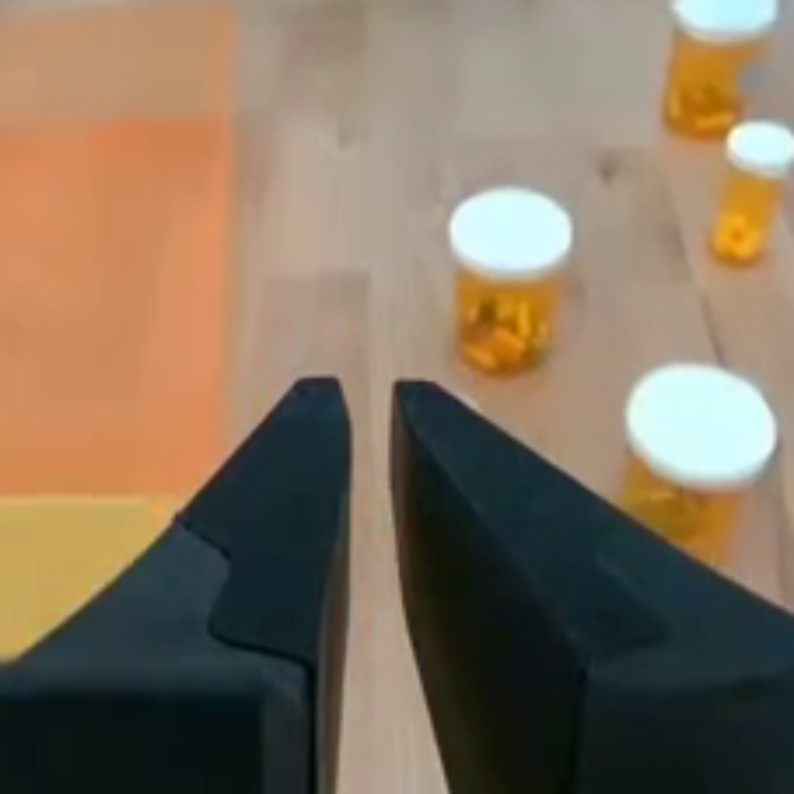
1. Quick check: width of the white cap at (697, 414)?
4 cm.
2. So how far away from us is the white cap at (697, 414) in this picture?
36 cm.
